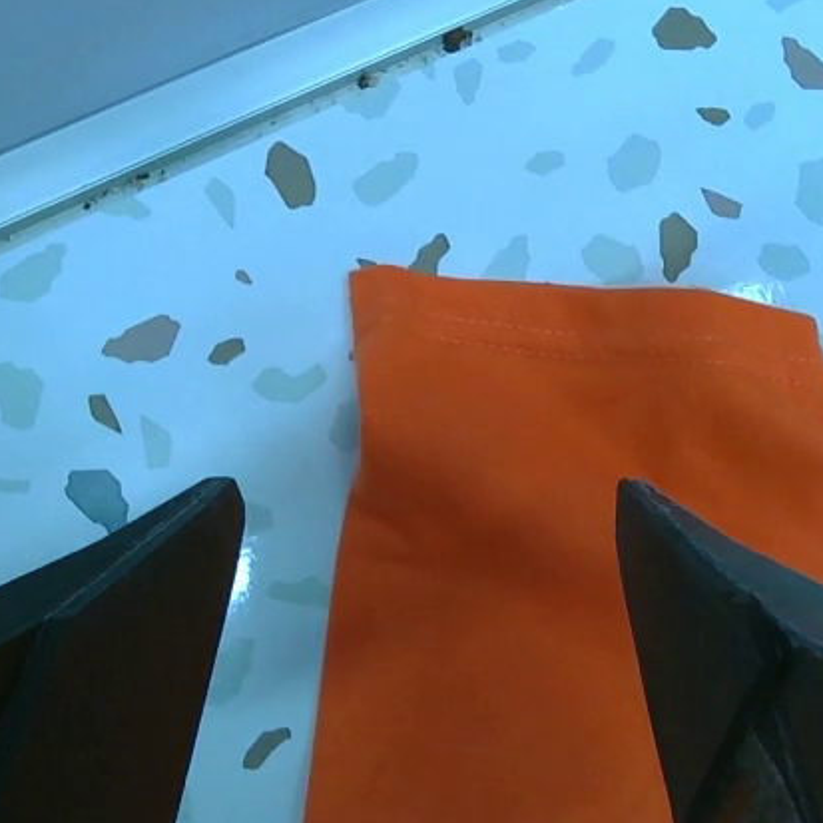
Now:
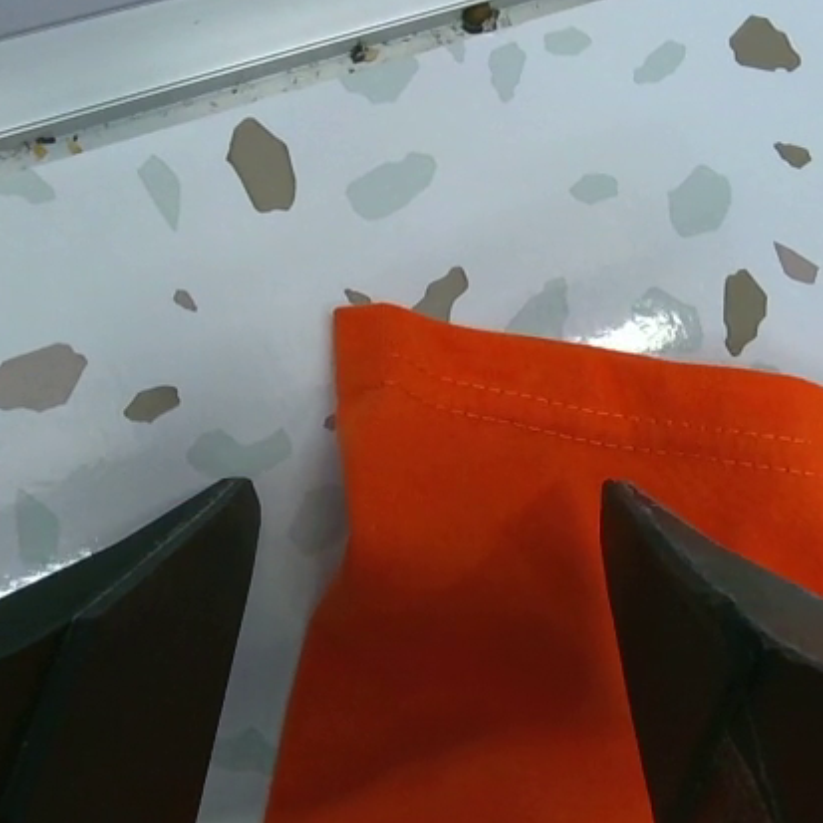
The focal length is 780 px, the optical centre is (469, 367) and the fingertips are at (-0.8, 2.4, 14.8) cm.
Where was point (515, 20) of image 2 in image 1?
[485, 37]
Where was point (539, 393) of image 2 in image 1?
[507, 321]
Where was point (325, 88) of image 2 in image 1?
[332, 112]
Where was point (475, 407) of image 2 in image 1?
[457, 335]
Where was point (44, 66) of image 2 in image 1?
[137, 125]
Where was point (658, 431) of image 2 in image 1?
[603, 342]
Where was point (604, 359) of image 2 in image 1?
[557, 292]
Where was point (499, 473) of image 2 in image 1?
[475, 380]
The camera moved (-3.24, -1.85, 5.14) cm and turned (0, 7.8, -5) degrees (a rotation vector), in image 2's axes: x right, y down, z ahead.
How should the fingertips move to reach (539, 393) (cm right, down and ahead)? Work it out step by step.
Match in image 1: (507, 321)
Lens distortion: small
Corrected for the turn = (507, 321) rotated by (0, -7.8, 5) degrees = (405, 320)
Disparity in x = 405 - 539 = -134 px
Pixels from centre = 405 - 469 = -64 px
Depth = (focal length * move right - pixels from centre * move ahead) / disparity = (780 * (-3.24) - (-64) * 5.14) / (-134) = (-2527.2 - (-328.96)) / (-134) = -2198.24 / (-134) = 16.4 cm
Right of the camera = (x - centre x) * depth / focal length = (539 - 469) * 16.4 / 780 = 1.5 cm
Down from the camera = (y - centre y) * depth / focal length = (393 - 367) * 16.4 / 780 = 0.5 cm
Offset = (right, down, depth) - fingertips = (1.5, 0.5, 16.4) - (-0.8, 2.4, 14.8) = (2.3, -1.9, 1.6) cm
Between the fingers? no
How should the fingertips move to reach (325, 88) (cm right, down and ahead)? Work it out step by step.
Match in image 1: (332, 112)
Lens distortion: small
Corrected for the turn = (332, 112) rotated by (0, -7.8, 5) degrees = (243, 88)
Disparity in x = 243 - 325 = -82 px
Pixels from centre = 243 - 469 = -226 px
Depth = (focal length * move right - pixels from centre * move ahead) / disparity = (780 * (-3.24) - (-226) * 5.14) / (-82) = (-2527.2 - (-1161.64)) / (-82) = -1365.56 / (-82) = 16.7 cm
Right of the camera = (x - centre x) * depth / focal length = (325 - 469) * 16.7 / 780 = -3.1 cm
Down from the camera = (y - centre y) * depth / focal length = (88 - 367) * 16.7 / 780 = -6.0 cm
Offset = (right, down, depth) - fingertips = (-3.1, -6.0, 16.7) - (-0.8, 2.4, 14.8) = (-2.3, -8.4, 1.9) cm
Between the fingers? no
